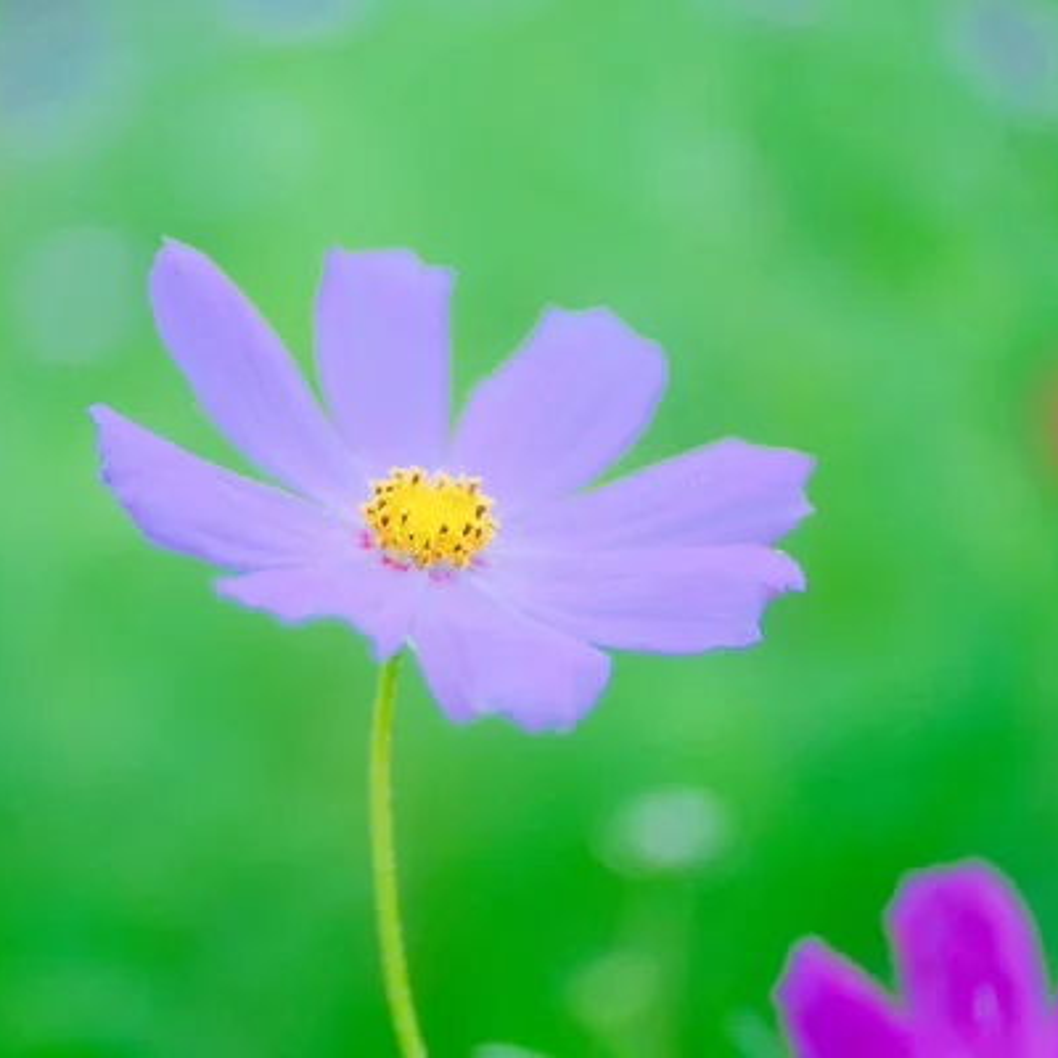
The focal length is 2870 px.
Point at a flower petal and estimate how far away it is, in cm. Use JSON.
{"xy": [649, 593], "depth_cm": 26.9}
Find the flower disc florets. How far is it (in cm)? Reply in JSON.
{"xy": [429, 517], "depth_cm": 30.1}
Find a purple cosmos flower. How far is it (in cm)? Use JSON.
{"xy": [456, 490], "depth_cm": 30.4}
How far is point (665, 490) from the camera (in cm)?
28.9
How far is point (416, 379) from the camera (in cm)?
30.6
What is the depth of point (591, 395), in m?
0.301
